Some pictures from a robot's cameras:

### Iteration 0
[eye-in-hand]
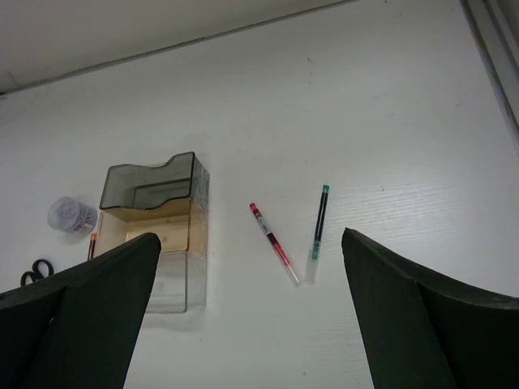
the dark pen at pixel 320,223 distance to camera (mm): 460
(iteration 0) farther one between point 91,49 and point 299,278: point 91,49

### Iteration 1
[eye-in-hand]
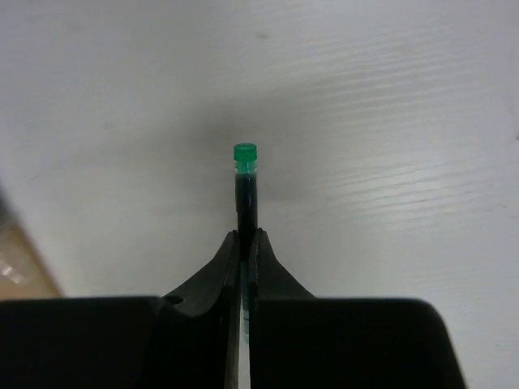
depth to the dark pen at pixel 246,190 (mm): 133

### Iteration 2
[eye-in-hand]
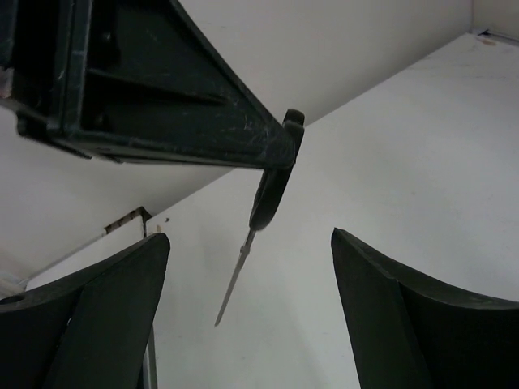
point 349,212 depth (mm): 433
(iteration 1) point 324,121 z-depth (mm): 149
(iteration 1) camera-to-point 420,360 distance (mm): 30
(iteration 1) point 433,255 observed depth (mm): 174
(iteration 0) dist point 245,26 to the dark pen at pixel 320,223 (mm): 457
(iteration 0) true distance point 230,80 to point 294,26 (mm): 161
